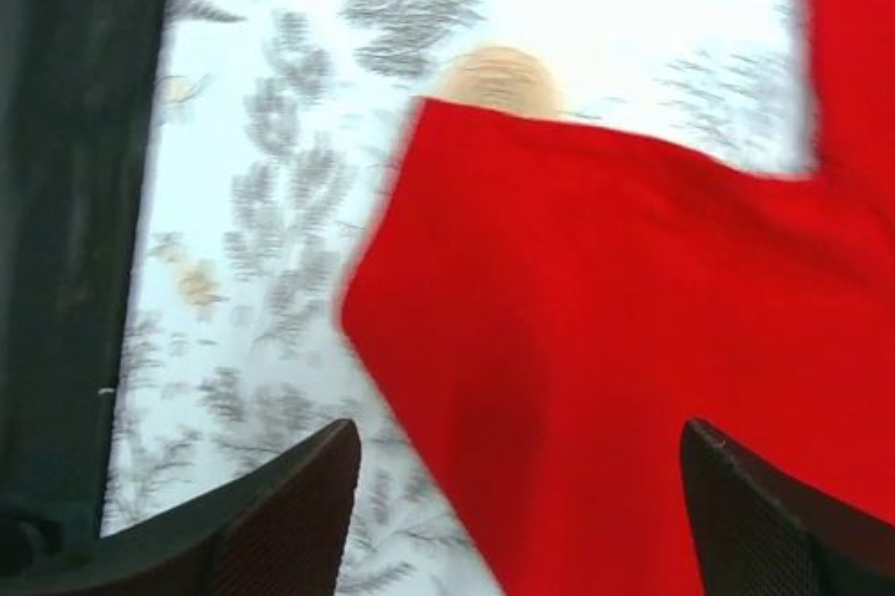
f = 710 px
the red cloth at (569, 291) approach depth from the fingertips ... 2.8 inches
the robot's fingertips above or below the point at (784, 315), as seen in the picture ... Below
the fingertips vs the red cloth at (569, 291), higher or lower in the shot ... Lower
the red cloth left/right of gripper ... Right
